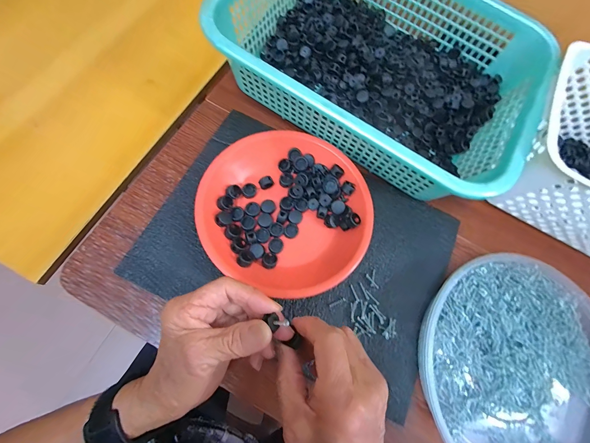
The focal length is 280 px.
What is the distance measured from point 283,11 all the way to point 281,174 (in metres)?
0.268

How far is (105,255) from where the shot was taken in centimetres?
30.4

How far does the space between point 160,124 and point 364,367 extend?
15.92 inches

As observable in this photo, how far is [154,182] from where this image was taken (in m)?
0.333

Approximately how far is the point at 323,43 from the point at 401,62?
0.115 meters

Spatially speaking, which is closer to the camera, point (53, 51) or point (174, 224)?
point (174, 224)

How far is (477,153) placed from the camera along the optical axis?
35.6 cm

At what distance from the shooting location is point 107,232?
1.019 feet

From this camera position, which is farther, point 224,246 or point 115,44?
point 115,44

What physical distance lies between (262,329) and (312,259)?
0.132 meters

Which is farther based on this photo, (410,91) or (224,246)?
(410,91)

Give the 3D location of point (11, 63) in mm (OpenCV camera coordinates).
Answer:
(-409, -227, 397)

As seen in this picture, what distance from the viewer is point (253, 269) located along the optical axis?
30.0 cm

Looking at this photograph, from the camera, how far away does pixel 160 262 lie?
0.302 metres

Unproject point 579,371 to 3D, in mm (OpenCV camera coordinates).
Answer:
(328, 173, 317)

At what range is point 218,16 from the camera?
31.5 cm

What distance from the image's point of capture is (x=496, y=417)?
29.3 cm

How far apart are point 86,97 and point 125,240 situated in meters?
0.251

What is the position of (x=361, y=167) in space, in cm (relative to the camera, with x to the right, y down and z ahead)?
(8.9, -7.2, 36.8)

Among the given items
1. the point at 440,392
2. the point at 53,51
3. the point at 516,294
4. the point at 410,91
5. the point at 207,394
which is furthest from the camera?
the point at 53,51

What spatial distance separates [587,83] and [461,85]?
0.496ft

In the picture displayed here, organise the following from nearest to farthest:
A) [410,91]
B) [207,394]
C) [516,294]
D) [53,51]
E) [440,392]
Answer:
[207,394], [440,392], [516,294], [410,91], [53,51]

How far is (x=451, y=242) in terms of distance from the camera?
351mm
